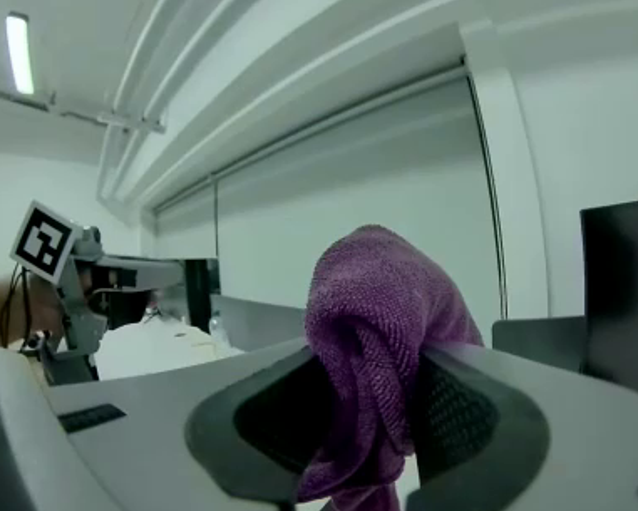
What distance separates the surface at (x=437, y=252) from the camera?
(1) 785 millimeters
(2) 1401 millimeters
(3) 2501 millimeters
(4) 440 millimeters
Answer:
1
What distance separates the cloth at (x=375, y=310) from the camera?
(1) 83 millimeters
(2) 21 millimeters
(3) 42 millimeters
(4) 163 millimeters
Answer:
1
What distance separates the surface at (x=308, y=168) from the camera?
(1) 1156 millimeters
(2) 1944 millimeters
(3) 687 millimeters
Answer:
1
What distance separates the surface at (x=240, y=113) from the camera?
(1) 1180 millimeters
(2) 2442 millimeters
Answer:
1
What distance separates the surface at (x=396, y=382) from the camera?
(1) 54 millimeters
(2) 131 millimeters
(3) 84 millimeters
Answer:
3
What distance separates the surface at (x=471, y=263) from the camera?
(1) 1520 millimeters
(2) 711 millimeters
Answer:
2
